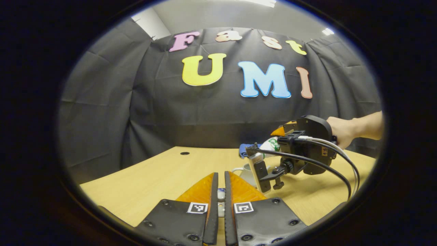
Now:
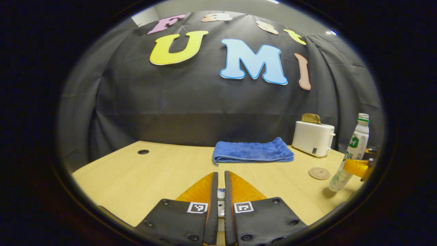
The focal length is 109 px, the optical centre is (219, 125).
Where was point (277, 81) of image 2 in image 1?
[283, 95]
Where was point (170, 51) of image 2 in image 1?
[199, 73]
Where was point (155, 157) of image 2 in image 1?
[195, 157]
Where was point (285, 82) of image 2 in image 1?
[289, 96]
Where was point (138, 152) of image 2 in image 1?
[180, 153]
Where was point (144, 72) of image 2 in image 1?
[179, 90]
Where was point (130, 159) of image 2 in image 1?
[175, 159]
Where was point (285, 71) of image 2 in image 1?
[288, 86]
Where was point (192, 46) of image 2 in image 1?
[216, 70]
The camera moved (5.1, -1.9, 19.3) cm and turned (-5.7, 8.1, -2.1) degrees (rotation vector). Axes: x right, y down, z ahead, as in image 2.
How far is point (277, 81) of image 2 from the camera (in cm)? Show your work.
Same point in image 1: (283, 95)
Lens distortion: too large to triangulate
Estimated depth ≈ 49.2 cm
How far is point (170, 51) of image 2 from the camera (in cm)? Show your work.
Same point in image 1: (199, 73)
Lens distortion: too large to triangulate
Estimated depth ≈ 42.6 cm
